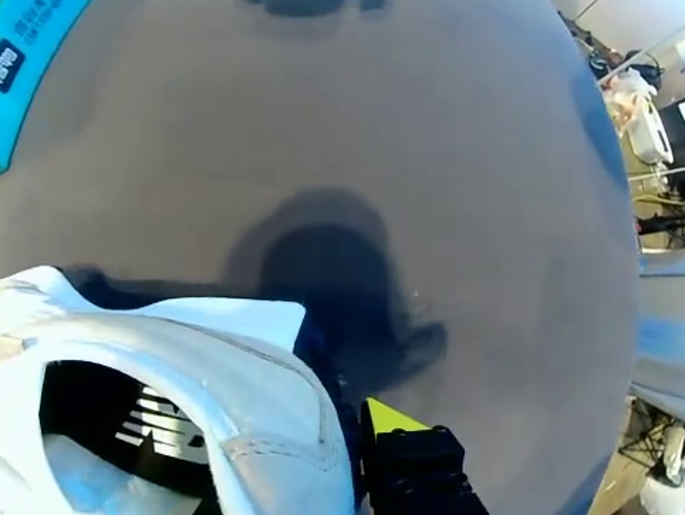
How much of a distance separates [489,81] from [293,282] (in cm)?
21.2

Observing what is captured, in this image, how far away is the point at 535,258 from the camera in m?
0.176

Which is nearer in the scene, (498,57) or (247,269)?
(247,269)

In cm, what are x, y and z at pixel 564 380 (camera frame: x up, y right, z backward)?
(-9.0, 17.3, -17.0)

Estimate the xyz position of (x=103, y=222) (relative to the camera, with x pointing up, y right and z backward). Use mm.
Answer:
(28, -163, -157)

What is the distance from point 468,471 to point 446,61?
0.303 metres

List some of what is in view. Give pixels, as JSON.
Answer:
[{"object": "heel collar", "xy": [280, 465]}]

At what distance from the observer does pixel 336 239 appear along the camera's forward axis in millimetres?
167

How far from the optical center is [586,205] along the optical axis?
185 mm

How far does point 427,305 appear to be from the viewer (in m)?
0.167

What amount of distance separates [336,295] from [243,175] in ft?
0.290

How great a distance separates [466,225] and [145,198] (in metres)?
0.204

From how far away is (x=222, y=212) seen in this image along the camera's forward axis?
16.4cm

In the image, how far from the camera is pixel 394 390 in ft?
0.529

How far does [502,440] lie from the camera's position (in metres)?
0.163

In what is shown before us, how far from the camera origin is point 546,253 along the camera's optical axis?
0.581 ft

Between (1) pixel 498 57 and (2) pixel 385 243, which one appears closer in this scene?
(2) pixel 385 243
